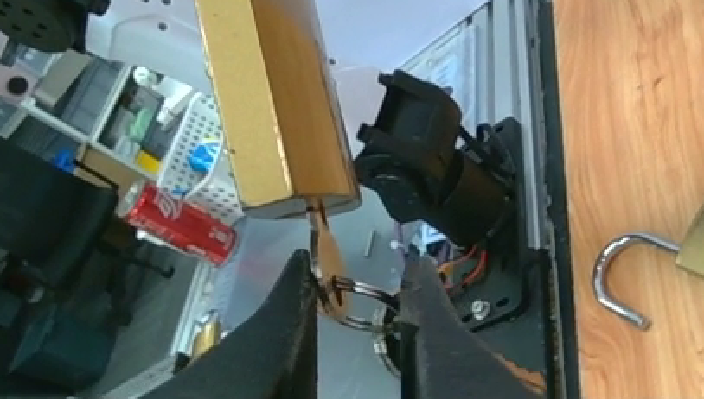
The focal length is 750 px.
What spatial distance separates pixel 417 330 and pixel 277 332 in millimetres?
19

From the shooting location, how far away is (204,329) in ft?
2.986

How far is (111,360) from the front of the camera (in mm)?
3706

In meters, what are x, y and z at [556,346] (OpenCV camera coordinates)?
(0.138, 0.099, 0.497)

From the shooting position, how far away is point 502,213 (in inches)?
22.68

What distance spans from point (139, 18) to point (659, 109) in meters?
0.365

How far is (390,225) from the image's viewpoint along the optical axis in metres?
0.730

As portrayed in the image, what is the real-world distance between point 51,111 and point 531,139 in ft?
13.781

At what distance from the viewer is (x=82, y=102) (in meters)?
4.406

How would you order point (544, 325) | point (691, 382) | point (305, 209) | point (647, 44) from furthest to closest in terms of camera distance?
point (647, 44), point (544, 325), point (691, 382), point (305, 209)

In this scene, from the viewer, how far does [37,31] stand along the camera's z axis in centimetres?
48.0

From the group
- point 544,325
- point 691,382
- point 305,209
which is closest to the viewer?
point 305,209

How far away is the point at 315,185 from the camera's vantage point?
11.3 cm

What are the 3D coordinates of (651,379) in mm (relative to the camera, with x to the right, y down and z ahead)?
(173, 104, 421)

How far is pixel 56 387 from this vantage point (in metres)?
3.763

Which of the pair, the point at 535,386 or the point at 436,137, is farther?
the point at 436,137

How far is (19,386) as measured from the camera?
3727mm

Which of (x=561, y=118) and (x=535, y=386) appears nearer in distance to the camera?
(x=535, y=386)

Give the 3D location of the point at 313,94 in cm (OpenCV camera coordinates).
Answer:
(-0.6, -1.7, 12.1)

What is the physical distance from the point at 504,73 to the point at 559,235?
223mm

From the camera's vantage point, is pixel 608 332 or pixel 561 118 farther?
pixel 561 118

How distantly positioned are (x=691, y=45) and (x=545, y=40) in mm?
187

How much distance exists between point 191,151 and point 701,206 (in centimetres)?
87.7
